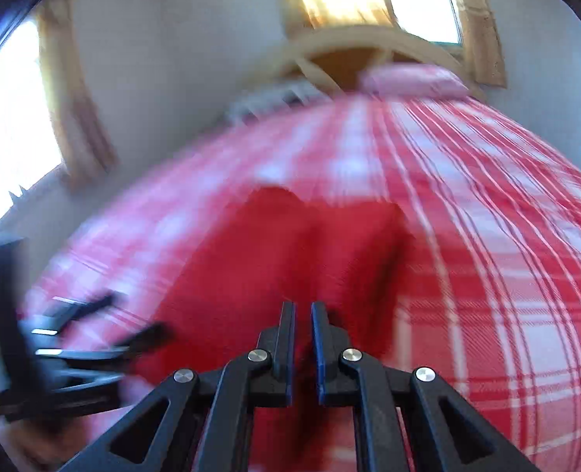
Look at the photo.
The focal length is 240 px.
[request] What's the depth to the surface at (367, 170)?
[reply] The surface at (367, 170) lies at roughly 39.5 centimeters from the camera.
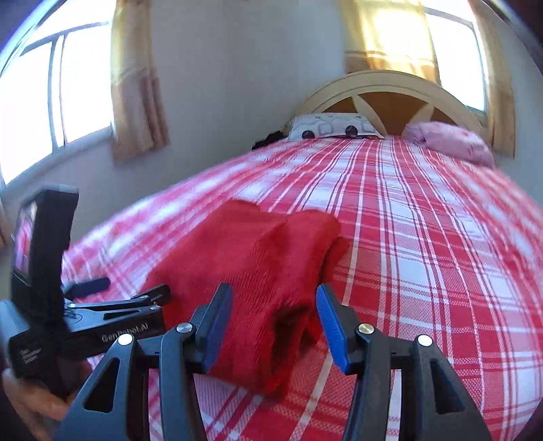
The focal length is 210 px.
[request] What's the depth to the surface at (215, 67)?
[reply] The surface at (215, 67) lies at roughly 138.8 centimeters from the camera.
